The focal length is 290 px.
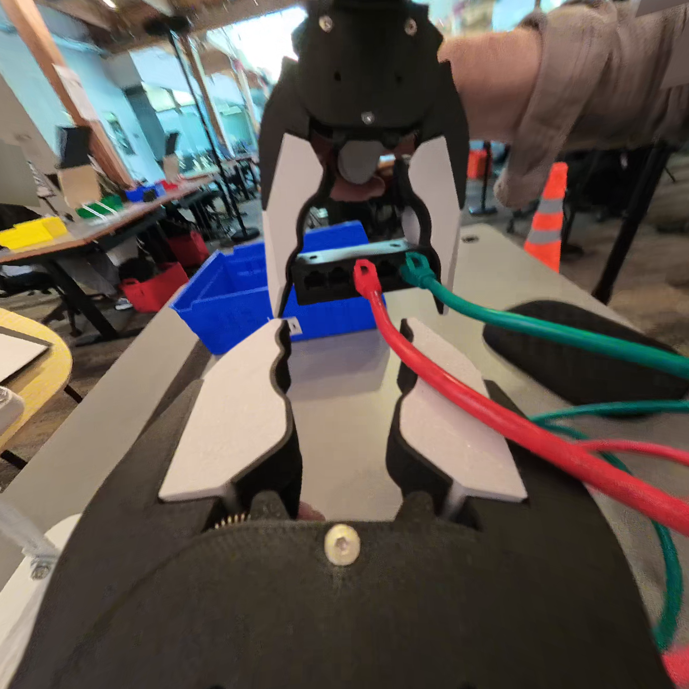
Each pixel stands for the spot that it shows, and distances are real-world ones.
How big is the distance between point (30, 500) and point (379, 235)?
2880mm

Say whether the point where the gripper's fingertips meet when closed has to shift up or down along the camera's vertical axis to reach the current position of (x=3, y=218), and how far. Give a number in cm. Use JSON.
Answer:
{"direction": "up", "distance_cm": 93.1}

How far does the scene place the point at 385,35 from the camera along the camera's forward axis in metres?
0.14

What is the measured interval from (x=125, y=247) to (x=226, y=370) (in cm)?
360.7

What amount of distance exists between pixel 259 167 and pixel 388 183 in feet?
7.42

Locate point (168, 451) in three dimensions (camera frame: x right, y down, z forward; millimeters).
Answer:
(-42, 25, 68)

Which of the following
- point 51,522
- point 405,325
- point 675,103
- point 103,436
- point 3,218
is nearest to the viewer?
point 405,325

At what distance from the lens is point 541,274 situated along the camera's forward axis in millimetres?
467

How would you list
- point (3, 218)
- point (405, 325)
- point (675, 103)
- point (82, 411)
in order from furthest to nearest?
point (3, 218) → point (82, 411) → point (675, 103) → point (405, 325)

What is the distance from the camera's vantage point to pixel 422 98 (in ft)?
0.48

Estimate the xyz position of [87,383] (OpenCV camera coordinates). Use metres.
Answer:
(-1.610, 0.241, 1.808)

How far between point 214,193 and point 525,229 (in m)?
3.98

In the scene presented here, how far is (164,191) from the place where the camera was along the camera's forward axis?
293.0cm

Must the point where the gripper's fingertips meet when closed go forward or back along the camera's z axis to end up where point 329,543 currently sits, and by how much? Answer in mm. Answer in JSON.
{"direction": "back", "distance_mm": 93}

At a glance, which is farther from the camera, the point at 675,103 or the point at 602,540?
the point at 675,103

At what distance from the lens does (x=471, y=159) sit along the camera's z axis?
3847 mm

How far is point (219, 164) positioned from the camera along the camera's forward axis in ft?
10.28

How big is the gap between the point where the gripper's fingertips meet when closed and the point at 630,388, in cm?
29.3

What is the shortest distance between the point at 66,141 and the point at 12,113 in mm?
5013

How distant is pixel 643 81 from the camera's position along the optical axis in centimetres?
22.7

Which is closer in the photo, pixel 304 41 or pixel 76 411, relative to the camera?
pixel 304 41

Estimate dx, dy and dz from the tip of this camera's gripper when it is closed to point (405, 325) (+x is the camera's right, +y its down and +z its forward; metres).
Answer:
(0.025, 0.003, -0.024)

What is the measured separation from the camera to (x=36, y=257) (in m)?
1.76

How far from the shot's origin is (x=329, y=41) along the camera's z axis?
0.455 feet

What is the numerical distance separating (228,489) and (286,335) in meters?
0.07

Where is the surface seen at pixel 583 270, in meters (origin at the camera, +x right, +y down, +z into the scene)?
(1.464, -0.451, 1.770)

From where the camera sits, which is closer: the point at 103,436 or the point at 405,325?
the point at 405,325
